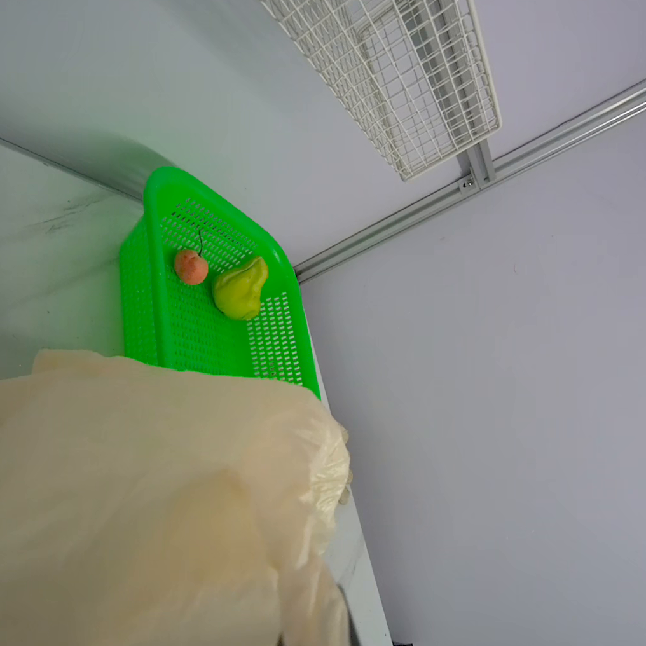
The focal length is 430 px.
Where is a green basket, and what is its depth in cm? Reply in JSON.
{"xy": [182, 214], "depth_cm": 50.5}
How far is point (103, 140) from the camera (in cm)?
46.1
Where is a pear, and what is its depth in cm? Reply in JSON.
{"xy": [237, 288], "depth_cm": 57.9}
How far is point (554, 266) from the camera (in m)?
0.719
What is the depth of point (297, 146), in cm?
56.4
